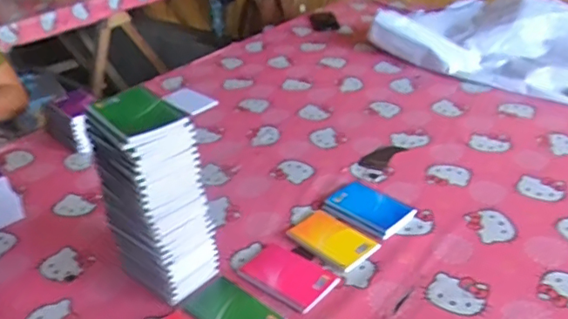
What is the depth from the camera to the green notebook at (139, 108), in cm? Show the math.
Edges: (90, 107), (187, 115)
Real span across the view ≈ 12.4 cm
Span in pixels = sqrt((187 - 90)^2 + (115 - 107)^2) = 97 px
Focal length ≈ 540 px
Distance = focal length * real span / span in pixels = 540 * 12.4 / 97 = 69.0 cm
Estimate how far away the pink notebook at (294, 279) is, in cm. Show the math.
Edges: (253, 256), (323, 297)
Real span across the view ≈ 12.1 cm
Span in pixels = sqrt((323 - 253)^2 + (297 - 256)^2) = 81 px
Distance = focal length * real span / span in pixels = 540 * 12.1 / 81 = 80.7 cm
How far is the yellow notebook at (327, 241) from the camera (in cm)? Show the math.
Edges: (301, 220), (365, 259)
Real span across the view ≈ 12.0 cm
Span in pixels = sqrt((365 - 301)^2 + (259 - 220)^2) = 75 px
Distance = focal length * real span / span in pixels = 540 * 12.0 / 75 = 86.4 cm
